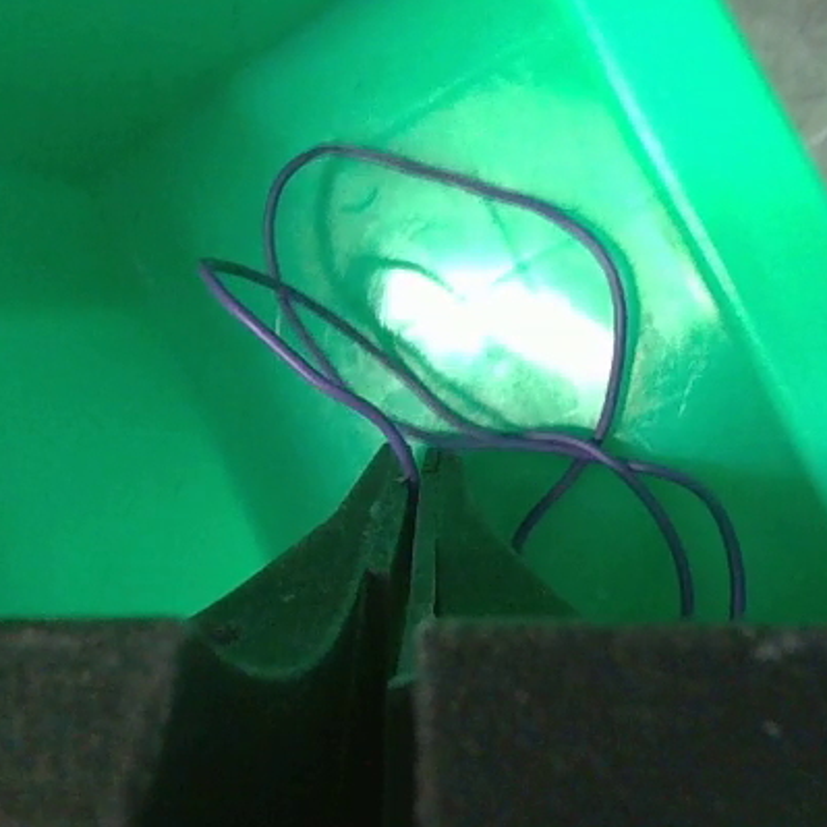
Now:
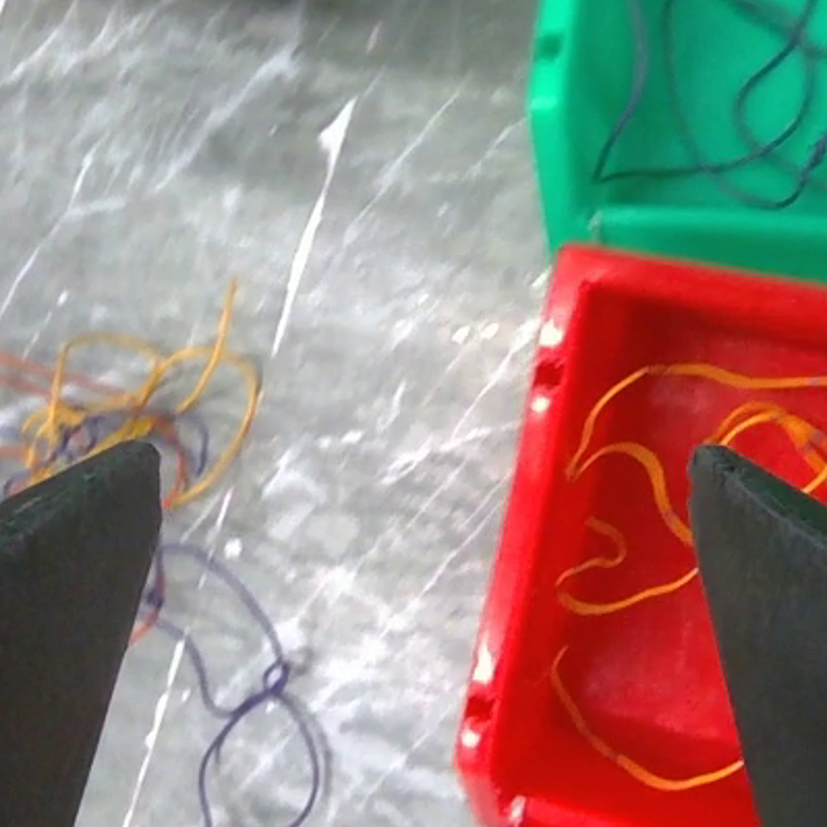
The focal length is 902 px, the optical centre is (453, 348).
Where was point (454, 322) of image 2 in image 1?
out of view
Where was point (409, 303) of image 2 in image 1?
out of view
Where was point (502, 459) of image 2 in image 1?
out of view
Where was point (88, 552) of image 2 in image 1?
on the gripper
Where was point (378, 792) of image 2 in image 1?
out of view
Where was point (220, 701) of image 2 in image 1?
out of view
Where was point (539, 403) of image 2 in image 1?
out of view
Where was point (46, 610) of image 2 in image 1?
on the gripper
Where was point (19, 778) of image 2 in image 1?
on the gripper
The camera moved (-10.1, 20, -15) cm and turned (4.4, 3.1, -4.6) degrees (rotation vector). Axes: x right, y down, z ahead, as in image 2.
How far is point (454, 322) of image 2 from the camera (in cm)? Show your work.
Same point in image 1: out of view, so can't triangulate
Depth by eye ~ 32.4 cm
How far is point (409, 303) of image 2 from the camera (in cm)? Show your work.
Same point in image 1: out of view, so can't triangulate
Depth by eye ~ 32.9 cm
